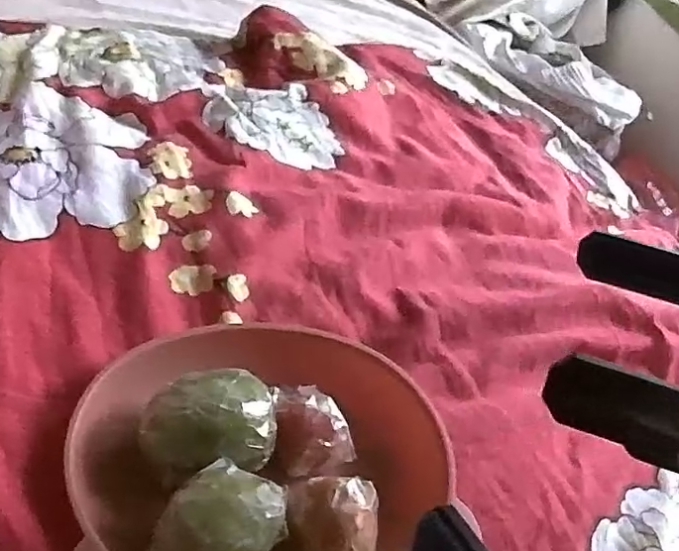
Operator: Can you tell how far point (156,49) is from the camera in centimetres? Tell me briefly.
Robot: Close to 49.3 cm.
Operator: How far is point (290,379) from where the picture was taken in centimetres? Tell me briefly.
Robot: Depth: 27.0 cm.
Operator: Could you estimate how far point (66,525) is from the camera in centimetres? Tell me briefly.
Robot: The depth is 18.6 cm.
Operator: the depth at point (661,485) in centimetres? Tell me briefly.
Robot: It's about 29.9 cm away.
Operator: What's the distance from my viewpoint to point (653,72) in centimetres? Tell me briefly.
Robot: Looks like 164.6 cm.
